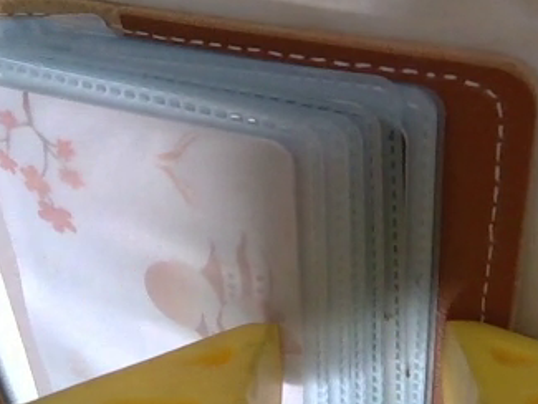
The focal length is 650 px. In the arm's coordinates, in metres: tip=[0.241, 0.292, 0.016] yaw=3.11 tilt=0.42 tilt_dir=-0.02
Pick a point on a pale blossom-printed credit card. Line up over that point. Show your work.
Pale blossom-printed credit card: pixel (131, 217)
Spot straight below the gripper: (365, 352)
Gap right in the picture: about -0.031 m
Gap up in the picture: about 0.020 m
Picture right, in the arm's axes = (cos(yaw), sin(yaw)) = (cos(3.11), sin(3.11)) = (-1.000, 0.032)
Picture up, in the arm's axes = (-sin(yaw), cos(yaw)) = (-0.032, -1.000)
Move = gap right * picture right + gap up * picture up = -0.031 * (-1.000, 0.032) + 0.020 * (-0.032, -1.000) = (0.030, -0.021) m
Goal = tip + move = (0.241, 0.292) + (0.030, -0.021) = (0.271, 0.271) m
Distance to move = sqrt(0.030^2 + (-0.021)^2) = 0.037 m
Lined up to begin with (within 0.02 m)? 0.037 >= 0.02, so no
